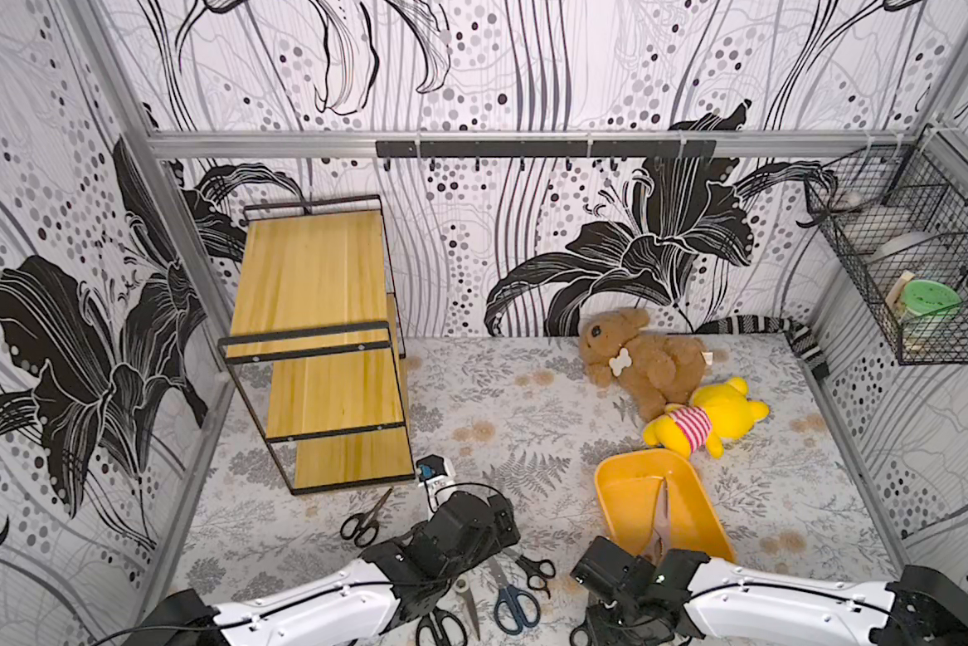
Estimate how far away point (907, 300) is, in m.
0.810
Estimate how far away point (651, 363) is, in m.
1.049
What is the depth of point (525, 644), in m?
0.857
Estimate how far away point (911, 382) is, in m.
0.990
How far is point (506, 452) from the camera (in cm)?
106.8
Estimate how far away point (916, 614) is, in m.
0.495
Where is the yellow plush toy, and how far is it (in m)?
(712, 417), 1.030 m
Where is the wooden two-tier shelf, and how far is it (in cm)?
(321, 369), 95.7 cm
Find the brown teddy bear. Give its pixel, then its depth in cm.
(658, 373), 103.4 cm
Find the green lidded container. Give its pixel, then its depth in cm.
(921, 303), 79.8 cm
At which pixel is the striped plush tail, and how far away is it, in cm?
(729, 324), 123.8 cm
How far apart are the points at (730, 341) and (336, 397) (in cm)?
79.8
